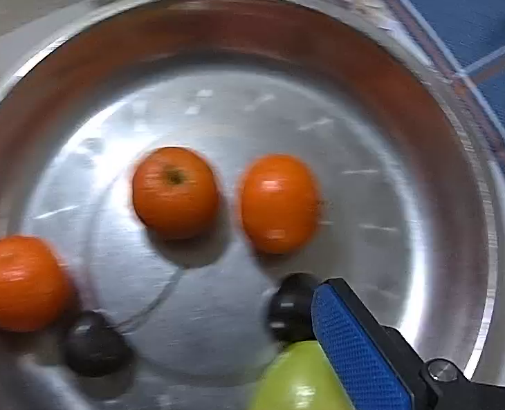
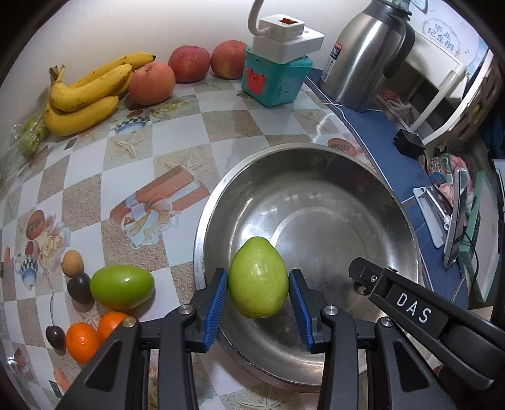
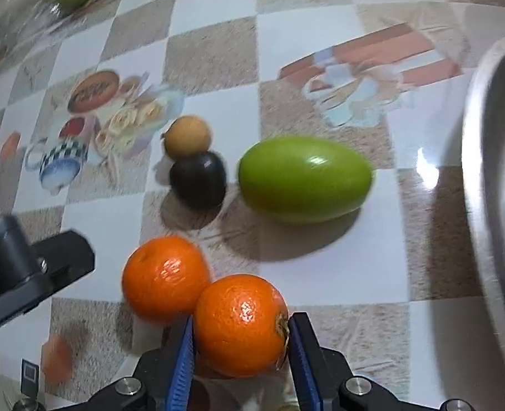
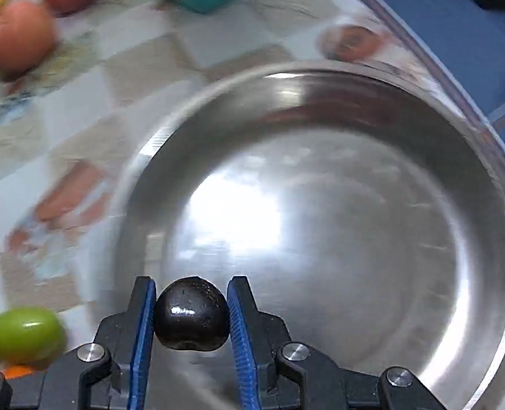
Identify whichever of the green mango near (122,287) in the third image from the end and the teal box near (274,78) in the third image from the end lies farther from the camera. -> My answer is the teal box.
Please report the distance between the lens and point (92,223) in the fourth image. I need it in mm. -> It's about 214 millimetres away.
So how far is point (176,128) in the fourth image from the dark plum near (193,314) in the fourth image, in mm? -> The distance is about 119 millimetres.
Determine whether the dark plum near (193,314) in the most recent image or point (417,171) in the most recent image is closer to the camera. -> The dark plum near (193,314) in the most recent image is closer.
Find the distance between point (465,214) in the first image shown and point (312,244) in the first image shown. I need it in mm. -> Around 69 millimetres, point to point.
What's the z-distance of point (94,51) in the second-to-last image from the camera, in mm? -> It's roughly 256 millimetres from the lens.
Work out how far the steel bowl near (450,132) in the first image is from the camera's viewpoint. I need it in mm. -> 170 millimetres from the camera.
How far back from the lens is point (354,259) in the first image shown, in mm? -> About 182 millimetres.
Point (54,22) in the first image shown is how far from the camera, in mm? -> 209 millimetres or so.
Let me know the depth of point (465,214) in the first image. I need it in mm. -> The camera is 167 millimetres from point (465,214) in the first image.
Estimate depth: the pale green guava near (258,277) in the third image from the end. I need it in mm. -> Close to 105 millimetres.
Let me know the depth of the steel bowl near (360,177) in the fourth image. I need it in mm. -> Around 210 millimetres.
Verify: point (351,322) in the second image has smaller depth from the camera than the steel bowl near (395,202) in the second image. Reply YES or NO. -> YES
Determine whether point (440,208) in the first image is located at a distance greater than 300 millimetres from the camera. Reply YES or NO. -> NO
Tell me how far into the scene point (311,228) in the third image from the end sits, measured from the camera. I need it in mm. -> Approximately 191 millimetres.
